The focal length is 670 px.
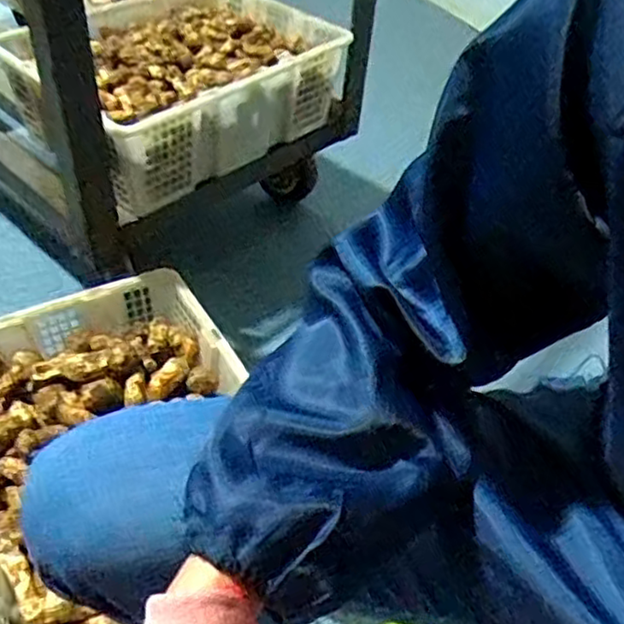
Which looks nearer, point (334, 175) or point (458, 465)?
point (458, 465)

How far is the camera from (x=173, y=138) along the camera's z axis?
2.923 feet

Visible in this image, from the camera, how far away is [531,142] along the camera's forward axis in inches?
10.90

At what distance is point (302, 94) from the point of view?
3.504 feet

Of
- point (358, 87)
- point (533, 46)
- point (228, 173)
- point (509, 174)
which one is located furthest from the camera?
point (358, 87)

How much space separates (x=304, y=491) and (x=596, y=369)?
11.65 inches

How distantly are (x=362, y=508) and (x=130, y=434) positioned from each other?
14.3cm

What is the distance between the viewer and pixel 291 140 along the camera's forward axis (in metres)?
1.134

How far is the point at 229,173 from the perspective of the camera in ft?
3.449

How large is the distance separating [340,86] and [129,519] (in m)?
0.937

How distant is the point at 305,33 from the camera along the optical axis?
1095 mm

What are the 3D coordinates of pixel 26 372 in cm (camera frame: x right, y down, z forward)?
(-36.6, 7.7, 85.8)

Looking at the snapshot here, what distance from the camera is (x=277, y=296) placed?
1.333 meters

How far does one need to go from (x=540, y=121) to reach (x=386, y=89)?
1106 millimetres

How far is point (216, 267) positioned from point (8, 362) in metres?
0.405

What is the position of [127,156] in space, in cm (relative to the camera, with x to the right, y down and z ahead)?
(-23.9, -20.1, 86.5)

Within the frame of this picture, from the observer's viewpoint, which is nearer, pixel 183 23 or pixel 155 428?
pixel 155 428

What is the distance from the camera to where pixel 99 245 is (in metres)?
0.970

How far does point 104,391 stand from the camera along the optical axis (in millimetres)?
834

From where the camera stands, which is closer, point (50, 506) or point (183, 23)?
point (50, 506)

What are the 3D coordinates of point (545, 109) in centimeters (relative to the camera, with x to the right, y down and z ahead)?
(9.2, -8.0, 26.4)

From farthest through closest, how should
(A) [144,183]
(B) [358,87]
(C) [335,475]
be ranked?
1. (B) [358,87]
2. (A) [144,183]
3. (C) [335,475]

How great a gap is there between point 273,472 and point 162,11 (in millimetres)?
1038
